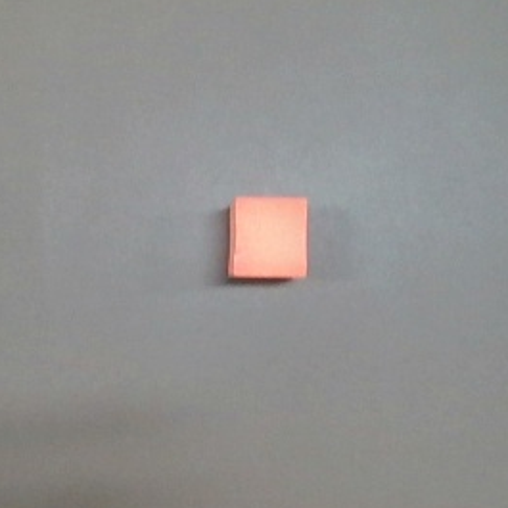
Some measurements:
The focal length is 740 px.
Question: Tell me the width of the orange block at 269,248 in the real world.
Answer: Just about 6.1 centimetres.

